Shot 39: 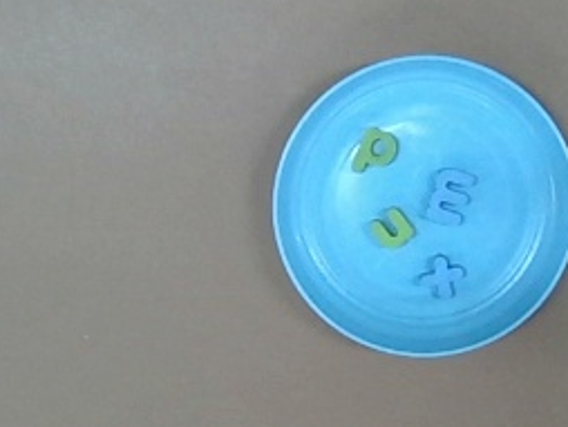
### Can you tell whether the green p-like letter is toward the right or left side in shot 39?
Right.

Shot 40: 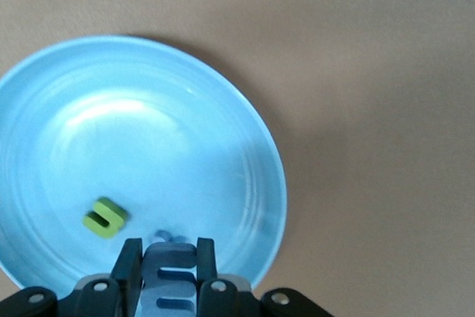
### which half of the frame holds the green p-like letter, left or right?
Left.

